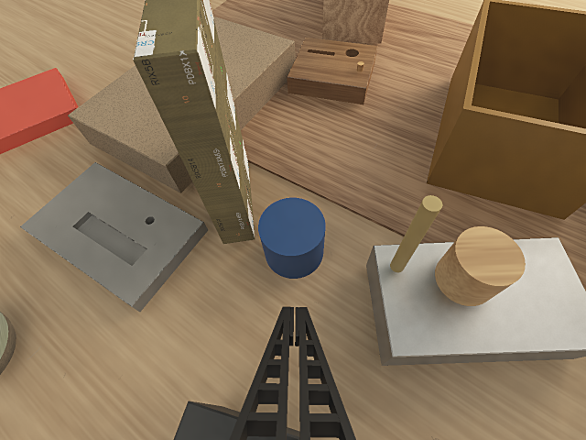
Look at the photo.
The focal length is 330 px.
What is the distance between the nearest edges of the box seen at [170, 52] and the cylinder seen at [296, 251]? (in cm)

Roughly 0.9 centimeters.

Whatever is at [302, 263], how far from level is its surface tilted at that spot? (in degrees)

Roughly 90 degrees.

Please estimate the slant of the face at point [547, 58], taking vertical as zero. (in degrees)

Roughly 0 degrees.

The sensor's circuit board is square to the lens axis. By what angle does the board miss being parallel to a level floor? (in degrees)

Roughly 31 degrees.

